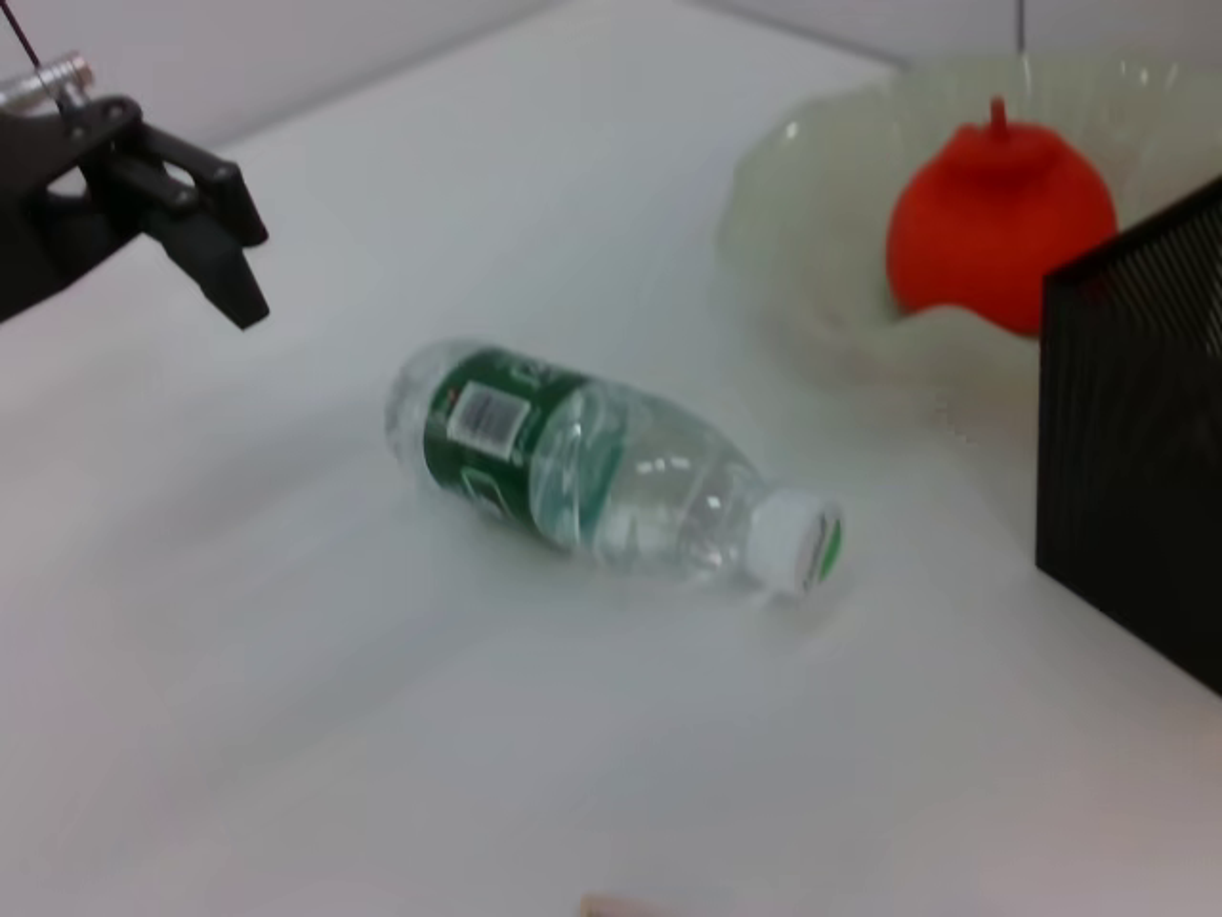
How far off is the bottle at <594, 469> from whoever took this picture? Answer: Approx. 37.8 centimeters.
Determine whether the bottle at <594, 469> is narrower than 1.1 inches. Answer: No.
